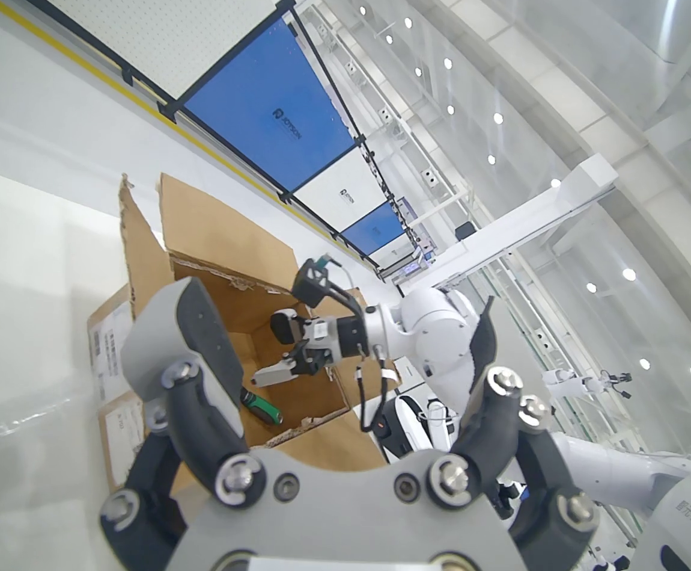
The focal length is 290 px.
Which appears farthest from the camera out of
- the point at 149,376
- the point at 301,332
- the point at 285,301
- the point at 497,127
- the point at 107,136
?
the point at 497,127

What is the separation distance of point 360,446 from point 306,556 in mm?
438

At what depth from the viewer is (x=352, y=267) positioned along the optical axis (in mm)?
4492

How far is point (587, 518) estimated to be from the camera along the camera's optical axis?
0.057 meters

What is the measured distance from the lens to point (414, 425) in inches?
84.08

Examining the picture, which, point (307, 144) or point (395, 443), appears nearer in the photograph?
point (395, 443)

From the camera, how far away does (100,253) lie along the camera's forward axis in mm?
422

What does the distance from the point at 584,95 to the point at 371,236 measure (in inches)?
166.47

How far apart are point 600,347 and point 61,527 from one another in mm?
7754

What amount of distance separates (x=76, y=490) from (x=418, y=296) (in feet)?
1.436

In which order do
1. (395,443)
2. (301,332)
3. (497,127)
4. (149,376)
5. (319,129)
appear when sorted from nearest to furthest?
1. (149,376)
2. (301,332)
3. (395,443)
4. (319,129)
5. (497,127)

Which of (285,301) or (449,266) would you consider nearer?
(285,301)

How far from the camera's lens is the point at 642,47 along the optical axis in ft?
10.257

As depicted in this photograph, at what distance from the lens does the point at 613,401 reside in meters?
5.577

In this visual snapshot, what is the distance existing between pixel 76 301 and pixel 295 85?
2.436 m

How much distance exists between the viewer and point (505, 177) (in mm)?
5963

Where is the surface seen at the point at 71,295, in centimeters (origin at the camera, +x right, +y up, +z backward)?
(-35.5, -1.3, -35.9)

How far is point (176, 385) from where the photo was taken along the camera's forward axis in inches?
2.97

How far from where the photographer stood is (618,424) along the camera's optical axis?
5.482 m

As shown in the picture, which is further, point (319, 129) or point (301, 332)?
point (319, 129)

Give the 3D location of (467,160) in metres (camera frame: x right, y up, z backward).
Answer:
(2.721, 2.776, -6.296)

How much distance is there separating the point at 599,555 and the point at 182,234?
662.1 cm

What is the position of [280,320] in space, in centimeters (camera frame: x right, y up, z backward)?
(-9.6, -5.3, -43.1)
